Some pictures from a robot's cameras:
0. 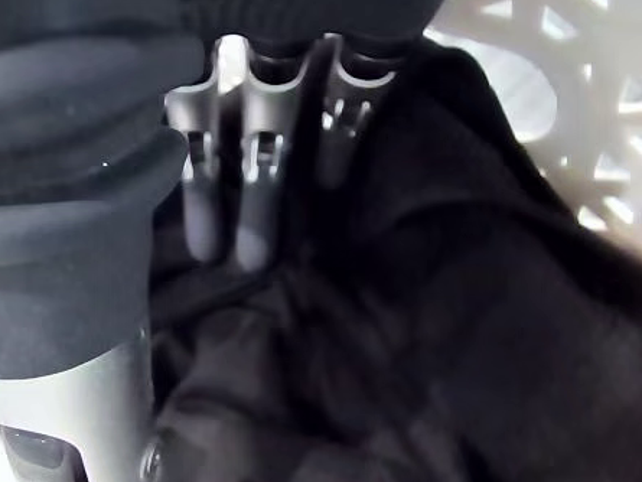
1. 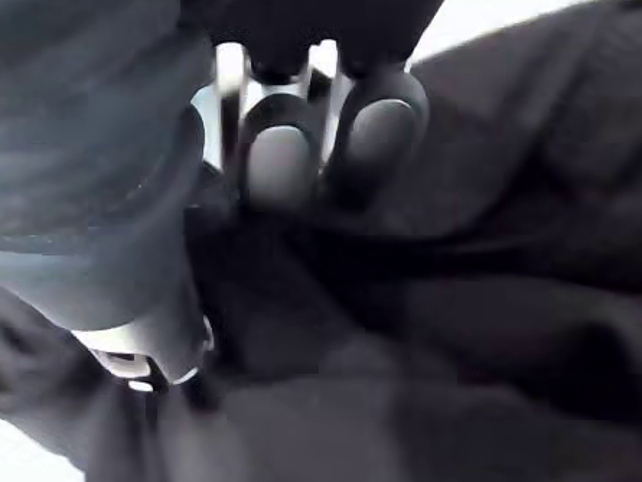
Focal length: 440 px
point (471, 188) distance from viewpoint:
5.1 inches
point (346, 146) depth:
3.6 inches
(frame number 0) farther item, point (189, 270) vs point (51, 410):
point (189, 270)
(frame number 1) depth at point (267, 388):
3.7 inches
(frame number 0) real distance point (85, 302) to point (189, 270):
3.4 inches
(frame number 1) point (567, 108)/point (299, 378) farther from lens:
point (567, 108)
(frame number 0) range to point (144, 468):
3.2 inches
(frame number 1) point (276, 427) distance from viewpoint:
3.5 inches
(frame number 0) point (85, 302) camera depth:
2.3 inches
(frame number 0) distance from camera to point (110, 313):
2.5 inches
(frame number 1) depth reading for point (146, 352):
3.1 inches
